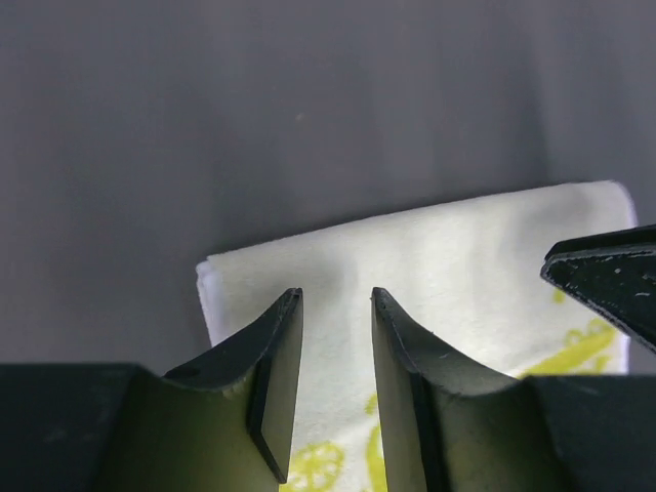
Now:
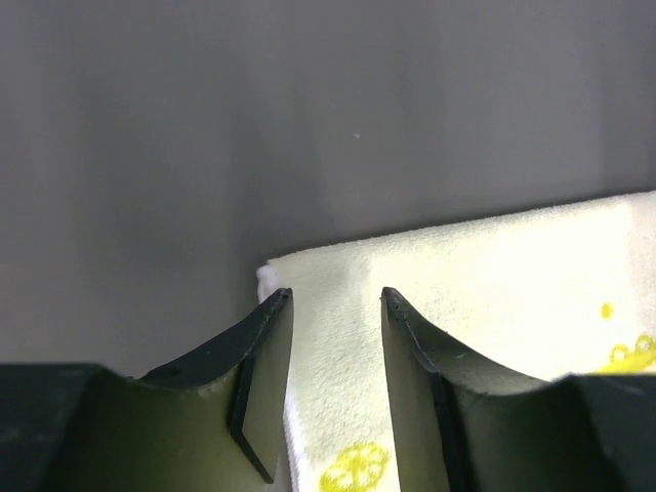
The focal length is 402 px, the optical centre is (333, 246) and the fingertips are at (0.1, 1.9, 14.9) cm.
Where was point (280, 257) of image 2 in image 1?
[223, 253]
